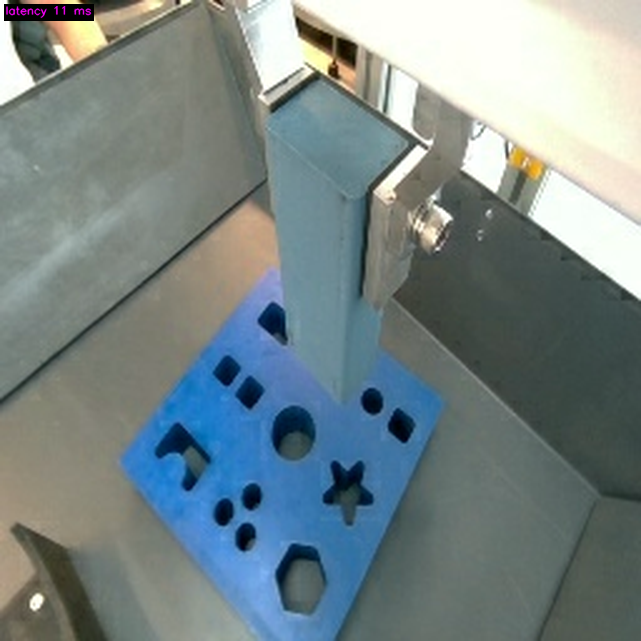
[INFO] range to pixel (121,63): 50 centimeters.
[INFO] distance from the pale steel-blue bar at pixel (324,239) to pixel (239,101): 52 centimeters.
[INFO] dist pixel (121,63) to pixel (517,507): 61 centimeters.
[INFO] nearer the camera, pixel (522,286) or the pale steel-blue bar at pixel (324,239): The pale steel-blue bar at pixel (324,239).
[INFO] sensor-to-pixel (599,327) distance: 34 centimeters.
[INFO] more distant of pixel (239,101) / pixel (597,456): Pixel (239,101).
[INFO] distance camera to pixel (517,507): 39 centimeters.
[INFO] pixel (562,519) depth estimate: 38 centimeters.
